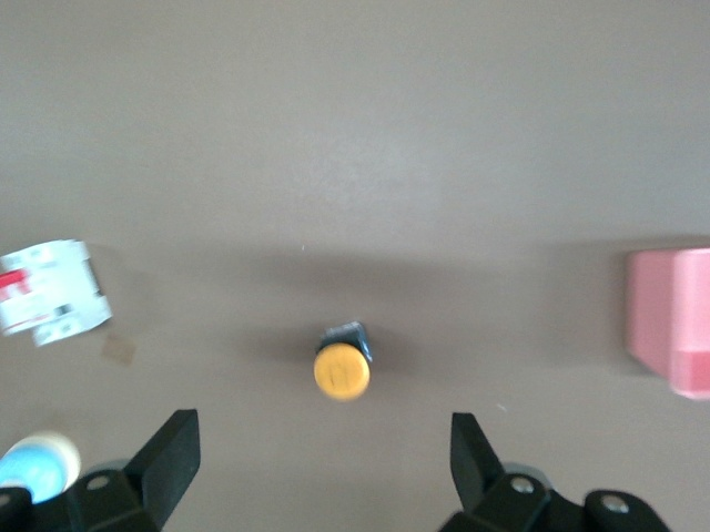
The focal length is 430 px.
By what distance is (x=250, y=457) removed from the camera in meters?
0.399

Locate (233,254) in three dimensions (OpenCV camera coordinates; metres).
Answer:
(-0.109, -0.012, 0.376)

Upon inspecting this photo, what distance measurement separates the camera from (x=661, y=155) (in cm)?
35.7

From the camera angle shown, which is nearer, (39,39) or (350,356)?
(350,356)

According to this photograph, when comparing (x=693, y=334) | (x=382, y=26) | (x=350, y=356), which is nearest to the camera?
(x=350, y=356)

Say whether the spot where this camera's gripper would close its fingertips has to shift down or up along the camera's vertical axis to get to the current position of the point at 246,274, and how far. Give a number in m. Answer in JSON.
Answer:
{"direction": "up", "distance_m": 0.054}

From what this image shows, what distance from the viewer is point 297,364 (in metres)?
0.387

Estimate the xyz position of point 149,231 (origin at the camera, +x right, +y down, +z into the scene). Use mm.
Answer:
(-183, -32, 375)

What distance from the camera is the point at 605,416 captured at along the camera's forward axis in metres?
0.386

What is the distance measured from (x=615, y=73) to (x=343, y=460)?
16.14 inches

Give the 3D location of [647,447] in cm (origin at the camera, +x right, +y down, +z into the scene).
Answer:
(26.5, 16.4, 38.9)

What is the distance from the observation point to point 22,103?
36.4 cm

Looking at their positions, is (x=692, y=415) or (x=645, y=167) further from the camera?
(x=692, y=415)

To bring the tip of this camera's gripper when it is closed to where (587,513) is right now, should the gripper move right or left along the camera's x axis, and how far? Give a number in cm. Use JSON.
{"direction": "right", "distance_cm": 6.3}

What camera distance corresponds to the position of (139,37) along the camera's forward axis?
35.5 centimetres

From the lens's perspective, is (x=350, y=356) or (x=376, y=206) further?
(x=376, y=206)

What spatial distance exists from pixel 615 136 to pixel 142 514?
1.334 feet

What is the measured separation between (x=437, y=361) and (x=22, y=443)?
381 millimetres

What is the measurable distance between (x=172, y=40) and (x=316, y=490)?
419 mm

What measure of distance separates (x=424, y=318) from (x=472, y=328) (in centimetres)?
4.3

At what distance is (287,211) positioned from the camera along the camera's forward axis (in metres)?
0.370

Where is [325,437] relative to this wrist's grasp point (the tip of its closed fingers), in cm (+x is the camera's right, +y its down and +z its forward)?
(-1.9, 9.7, 23.1)

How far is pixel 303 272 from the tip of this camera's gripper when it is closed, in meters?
0.223

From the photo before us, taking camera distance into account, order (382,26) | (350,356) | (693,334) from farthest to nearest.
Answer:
(693,334), (382,26), (350,356)

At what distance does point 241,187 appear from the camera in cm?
36.9

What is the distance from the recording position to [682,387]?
1.034 ft

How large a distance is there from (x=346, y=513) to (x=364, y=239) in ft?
0.851
